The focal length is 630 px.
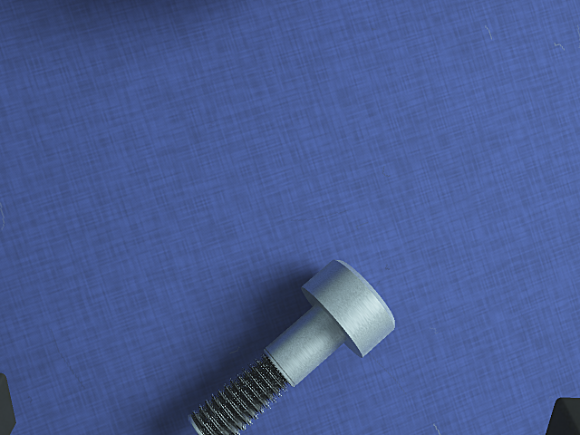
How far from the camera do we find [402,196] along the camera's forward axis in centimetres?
28.9

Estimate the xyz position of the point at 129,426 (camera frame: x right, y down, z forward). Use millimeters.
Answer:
(-68, 88, 262)

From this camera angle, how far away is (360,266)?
28.4 centimetres

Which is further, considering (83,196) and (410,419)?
(410,419)

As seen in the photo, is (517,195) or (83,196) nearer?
(83,196)

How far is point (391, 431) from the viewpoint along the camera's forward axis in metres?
0.285

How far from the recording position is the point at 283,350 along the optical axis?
0.249 metres

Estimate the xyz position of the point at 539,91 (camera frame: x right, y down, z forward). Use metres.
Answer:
(0.119, -0.060, 0.303)

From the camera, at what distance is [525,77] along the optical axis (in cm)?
30.2

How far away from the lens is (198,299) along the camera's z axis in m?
0.269

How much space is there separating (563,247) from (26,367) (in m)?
0.248

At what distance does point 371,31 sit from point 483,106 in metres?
0.064

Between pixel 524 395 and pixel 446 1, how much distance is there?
0.616ft

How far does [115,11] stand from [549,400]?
0.265 metres

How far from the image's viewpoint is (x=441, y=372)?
0.954 ft

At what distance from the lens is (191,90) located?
0.270m
